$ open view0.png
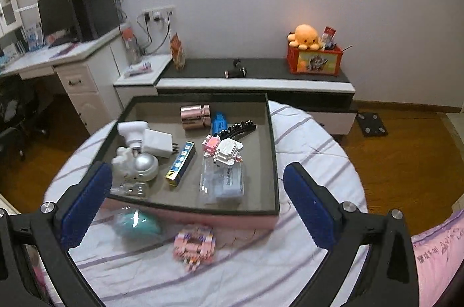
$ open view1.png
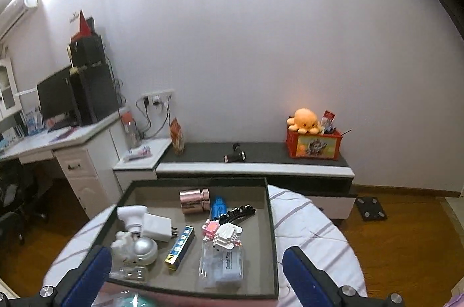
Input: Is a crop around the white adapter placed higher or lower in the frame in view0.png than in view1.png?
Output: higher
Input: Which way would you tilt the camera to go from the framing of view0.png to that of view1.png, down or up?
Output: up
